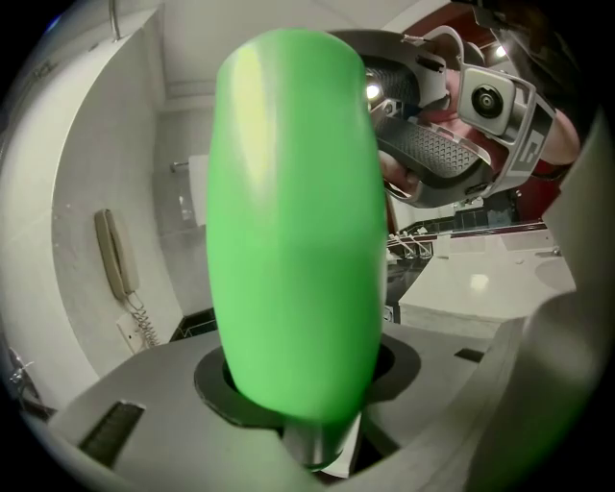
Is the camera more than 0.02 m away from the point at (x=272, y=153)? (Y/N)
Y
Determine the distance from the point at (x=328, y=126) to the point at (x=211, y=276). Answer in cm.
7.7
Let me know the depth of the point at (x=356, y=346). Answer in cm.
5.1
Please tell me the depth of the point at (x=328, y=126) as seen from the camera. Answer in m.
0.044
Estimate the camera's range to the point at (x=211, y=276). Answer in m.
0.057
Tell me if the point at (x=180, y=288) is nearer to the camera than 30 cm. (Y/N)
N
